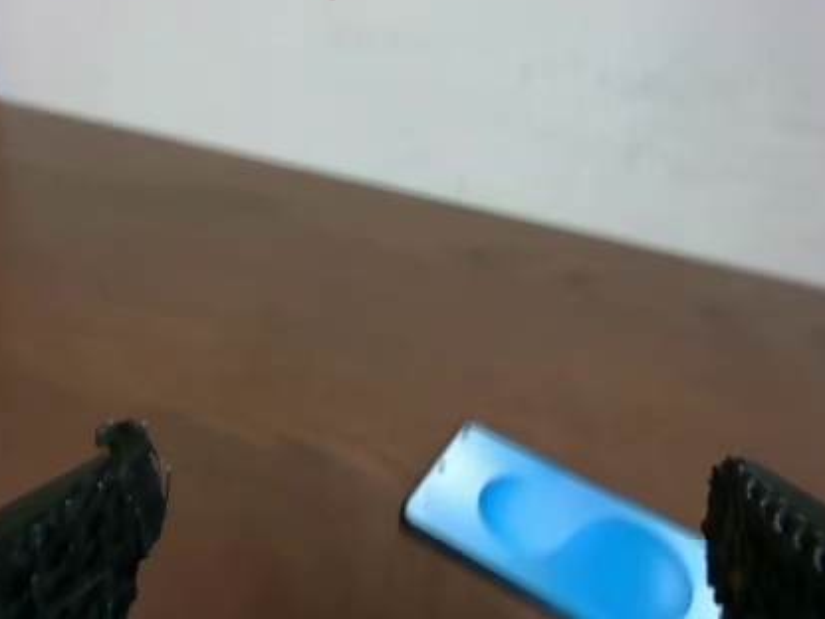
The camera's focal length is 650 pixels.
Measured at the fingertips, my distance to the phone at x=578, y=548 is 23.2 cm.
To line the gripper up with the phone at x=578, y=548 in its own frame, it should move 6.7 cm right and 17.6 cm down.
